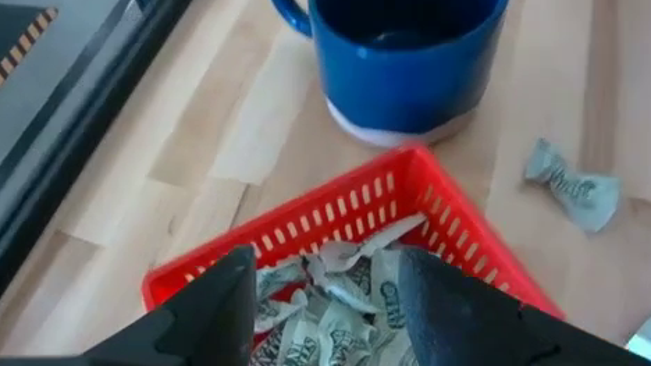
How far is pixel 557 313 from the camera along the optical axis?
0.586 ft

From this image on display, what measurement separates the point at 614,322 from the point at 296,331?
0.508ft

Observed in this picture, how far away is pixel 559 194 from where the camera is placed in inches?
10.19

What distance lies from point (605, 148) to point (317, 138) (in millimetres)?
171

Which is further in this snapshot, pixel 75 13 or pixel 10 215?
pixel 75 13

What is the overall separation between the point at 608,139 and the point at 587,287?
0.310 feet

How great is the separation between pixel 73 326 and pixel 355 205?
0.184m

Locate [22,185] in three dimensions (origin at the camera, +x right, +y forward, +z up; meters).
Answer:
(-0.209, 0.292, -0.002)

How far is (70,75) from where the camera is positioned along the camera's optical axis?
1640 millimetres

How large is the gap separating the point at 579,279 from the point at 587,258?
0.043ft

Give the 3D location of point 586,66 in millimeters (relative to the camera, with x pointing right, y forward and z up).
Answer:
(169, 307, 76)

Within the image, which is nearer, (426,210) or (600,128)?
(426,210)

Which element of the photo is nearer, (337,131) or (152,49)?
(337,131)

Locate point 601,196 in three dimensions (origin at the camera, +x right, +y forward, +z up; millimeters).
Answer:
(147, 252, -8)

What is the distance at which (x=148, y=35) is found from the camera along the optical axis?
0.356 m

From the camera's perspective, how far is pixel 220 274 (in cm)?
8.6

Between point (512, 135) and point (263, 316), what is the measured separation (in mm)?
186

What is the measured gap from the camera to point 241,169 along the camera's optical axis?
0.981 feet

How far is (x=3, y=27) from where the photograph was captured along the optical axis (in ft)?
5.909

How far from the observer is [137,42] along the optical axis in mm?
354

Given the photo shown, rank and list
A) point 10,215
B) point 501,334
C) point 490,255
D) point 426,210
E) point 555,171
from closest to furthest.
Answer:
1. point 501,334
2. point 490,255
3. point 426,210
4. point 555,171
5. point 10,215

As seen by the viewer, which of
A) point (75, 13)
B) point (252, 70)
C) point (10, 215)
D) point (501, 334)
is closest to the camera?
point (501, 334)

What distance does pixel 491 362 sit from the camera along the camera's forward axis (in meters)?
0.069
